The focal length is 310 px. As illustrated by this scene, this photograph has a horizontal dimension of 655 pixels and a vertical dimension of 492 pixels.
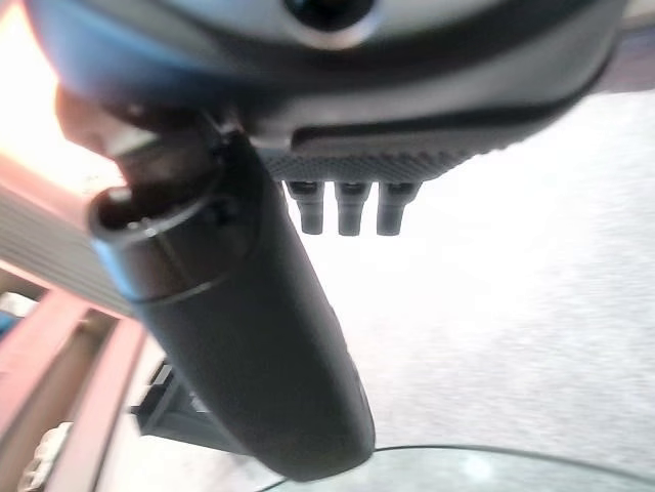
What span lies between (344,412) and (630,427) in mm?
497

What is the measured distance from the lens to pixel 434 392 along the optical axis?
0.61 metres

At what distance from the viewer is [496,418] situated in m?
0.51

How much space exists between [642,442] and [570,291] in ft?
0.74

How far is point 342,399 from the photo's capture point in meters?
0.10

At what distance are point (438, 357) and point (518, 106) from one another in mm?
662

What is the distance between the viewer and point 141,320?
2.61 inches

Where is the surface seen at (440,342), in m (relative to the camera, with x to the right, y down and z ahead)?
(0.242, 0.184, 0.657)

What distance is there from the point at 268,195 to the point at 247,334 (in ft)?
0.11

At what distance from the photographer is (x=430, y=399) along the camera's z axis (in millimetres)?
610

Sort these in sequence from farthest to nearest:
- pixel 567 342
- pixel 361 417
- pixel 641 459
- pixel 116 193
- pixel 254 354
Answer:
pixel 567 342, pixel 641 459, pixel 361 417, pixel 254 354, pixel 116 193

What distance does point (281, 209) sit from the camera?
0.07 meters

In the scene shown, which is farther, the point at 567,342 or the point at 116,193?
the point at 567,342

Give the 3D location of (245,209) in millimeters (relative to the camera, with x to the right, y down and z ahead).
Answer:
(-16, -9, 60)

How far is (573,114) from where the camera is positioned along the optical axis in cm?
69.3

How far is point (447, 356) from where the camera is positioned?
2.061 ft

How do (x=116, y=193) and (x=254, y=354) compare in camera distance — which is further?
(x=254, y=354)

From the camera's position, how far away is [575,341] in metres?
0.47

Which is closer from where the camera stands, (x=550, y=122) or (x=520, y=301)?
(x=550, y=122)

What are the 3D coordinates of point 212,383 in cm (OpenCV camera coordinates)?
(-2.9, 3.2, 7.7)

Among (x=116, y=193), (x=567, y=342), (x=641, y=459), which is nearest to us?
(x=116, y=193)

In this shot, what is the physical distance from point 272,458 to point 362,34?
108 millimetres
